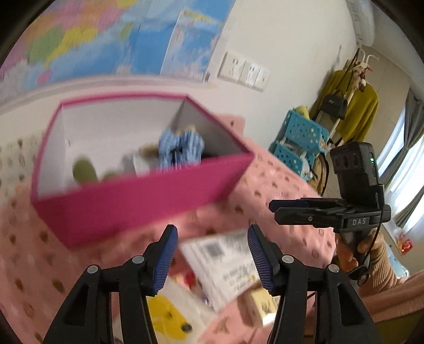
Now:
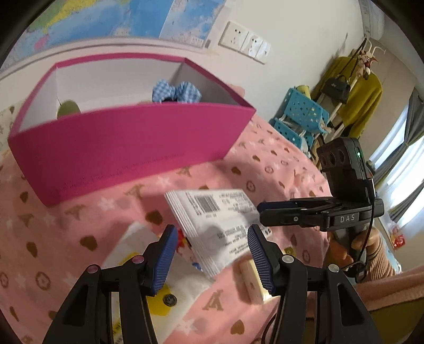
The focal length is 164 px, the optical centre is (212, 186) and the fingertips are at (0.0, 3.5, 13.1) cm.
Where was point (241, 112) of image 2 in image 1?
[242, 162]
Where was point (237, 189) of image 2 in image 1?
[240, 229]
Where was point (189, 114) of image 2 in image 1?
[195, 175]
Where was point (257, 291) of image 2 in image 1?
[258, 316]
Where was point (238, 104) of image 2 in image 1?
[239, 150]
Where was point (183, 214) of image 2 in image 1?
[194, 261]
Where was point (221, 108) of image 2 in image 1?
[224, 163]
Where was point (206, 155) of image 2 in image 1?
[211, 199]
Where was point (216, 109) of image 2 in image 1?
[219, 165]
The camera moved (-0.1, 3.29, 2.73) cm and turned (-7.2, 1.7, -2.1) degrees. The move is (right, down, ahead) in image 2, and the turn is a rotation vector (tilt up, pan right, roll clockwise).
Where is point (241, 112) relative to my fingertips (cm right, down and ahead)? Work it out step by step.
In image 1: (242, 162)
Lens distortion: too large to triangulate
Depth by eye ≈ 19.8 cm
Right of the camera ≈ 3.8 cm
Down from the camera ≈ -9.7 cm
Offset = (right, down, depth) - fingertips = (3.8, -9.7, 19.8) - (0.0, 3.5, 13.1) = (3.8, -13.2, 6.7) cm
If I closed now, would that point be between the fingertips? no
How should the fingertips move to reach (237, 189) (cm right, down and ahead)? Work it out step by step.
In image 1: (240, 229)
Lens distortion: too large to triangulate
Depth by eye ≈ 22.1 cm
Right of the camera = (x - centre x) * depth / focal length = (237 - 212) * 22.1 / 164 = 3.4 cm
Down from the camera = (y - centre y) * depth / focal length = (189 - 186) * 22.1 / 164 = 0.4 cm
Offset = (right, down, depth) - fingertips = (3.4, 0.4, 22.1) - (0.0, 3.5, 13.1) = (3.4, -3.1, 9.0) cm
If I closed now, would that point be between the fingertips? no
